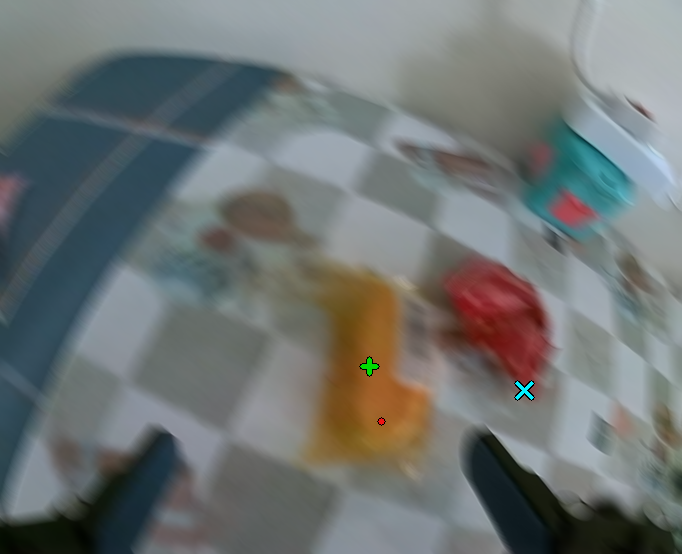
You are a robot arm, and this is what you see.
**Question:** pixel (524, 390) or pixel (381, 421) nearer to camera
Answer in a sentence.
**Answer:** It looks like pixel (381, 421) is nearer.

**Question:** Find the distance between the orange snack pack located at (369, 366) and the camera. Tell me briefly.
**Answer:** Around 14.6 cm.

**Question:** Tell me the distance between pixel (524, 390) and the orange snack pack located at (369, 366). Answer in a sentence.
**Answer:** That's roughly 9.7 cm.

